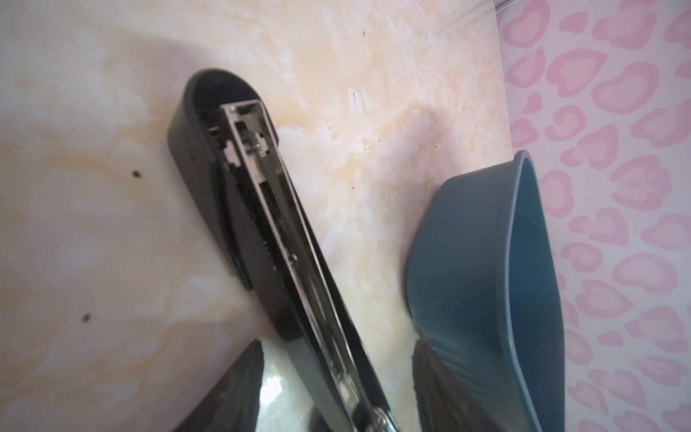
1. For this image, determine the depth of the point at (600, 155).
The distance between the camera and the point at (600, 155) comes out to 0.434 meters.
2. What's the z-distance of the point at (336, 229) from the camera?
From the lens, the point at (336, 229) is about 0.135 meters away.
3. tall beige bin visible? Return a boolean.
False
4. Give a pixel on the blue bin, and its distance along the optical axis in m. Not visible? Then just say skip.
(486, 261), 0.130 meters
